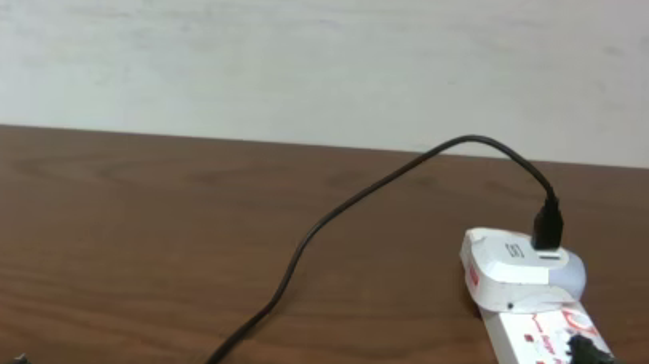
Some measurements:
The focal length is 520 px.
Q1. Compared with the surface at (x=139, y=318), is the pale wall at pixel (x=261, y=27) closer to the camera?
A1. no

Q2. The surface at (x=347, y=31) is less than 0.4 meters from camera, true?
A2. no

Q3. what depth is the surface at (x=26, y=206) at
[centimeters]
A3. 46.9 centimeters

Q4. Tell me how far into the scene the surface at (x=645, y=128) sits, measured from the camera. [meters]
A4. 0.611 meters

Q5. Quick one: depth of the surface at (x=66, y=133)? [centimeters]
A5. 62.5 centimeters

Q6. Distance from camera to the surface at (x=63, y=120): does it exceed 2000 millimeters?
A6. no

